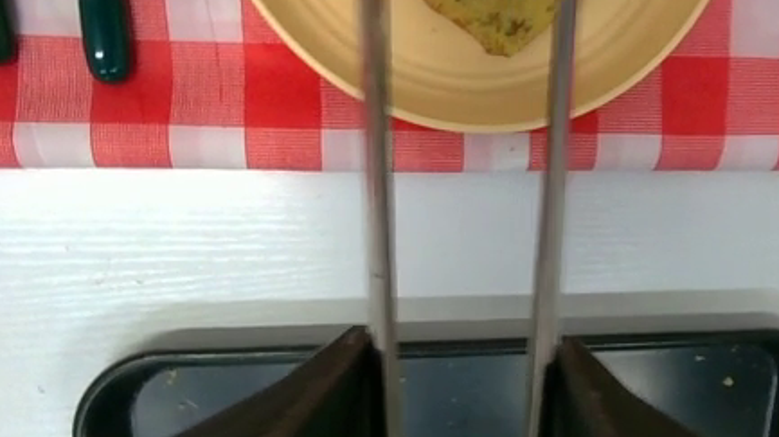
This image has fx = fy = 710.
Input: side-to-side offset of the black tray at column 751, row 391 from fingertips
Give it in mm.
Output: 139 mm right to line up with the black tray at column 751, row 391.
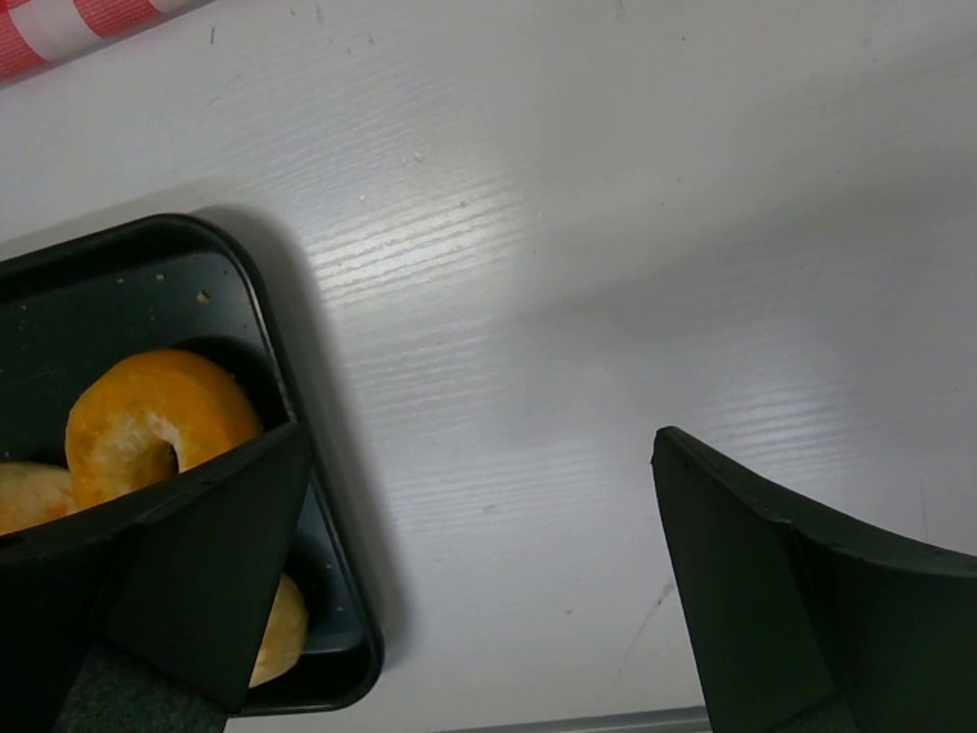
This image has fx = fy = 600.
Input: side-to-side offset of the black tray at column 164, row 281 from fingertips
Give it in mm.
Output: 147 mm left to line up with the black tray at column 164, row 281.
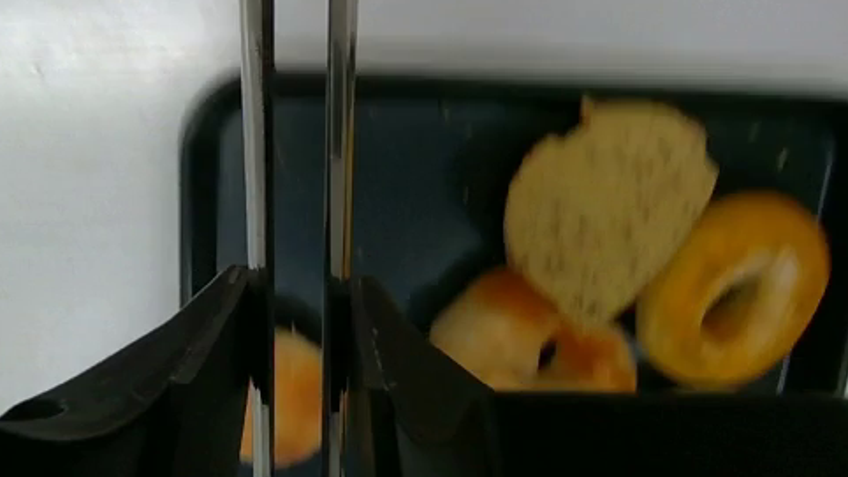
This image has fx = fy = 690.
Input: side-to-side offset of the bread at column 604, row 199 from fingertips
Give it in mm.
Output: 130 mm right to line up with the bread at column 604, row 199.
